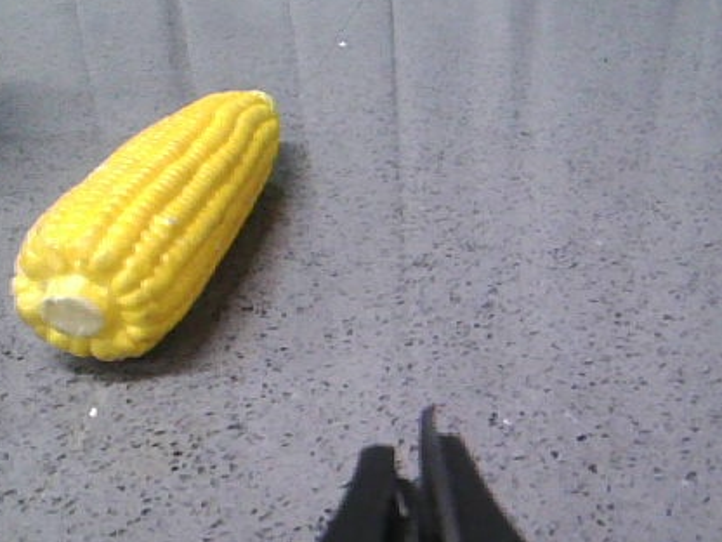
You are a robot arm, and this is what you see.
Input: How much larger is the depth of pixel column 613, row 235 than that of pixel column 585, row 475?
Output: Something like 4.1 inches.
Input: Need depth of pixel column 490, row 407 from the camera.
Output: Approximately 9.3 inches.
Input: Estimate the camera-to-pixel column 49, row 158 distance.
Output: Maybe 16.3 inches.
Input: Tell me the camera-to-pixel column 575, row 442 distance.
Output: 8.7 inches from the camera.
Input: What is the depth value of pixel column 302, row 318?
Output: The camera is 11.0 inches from pixel column 302, row 318.
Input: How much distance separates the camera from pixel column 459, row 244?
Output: Approximately 12.5 inches.
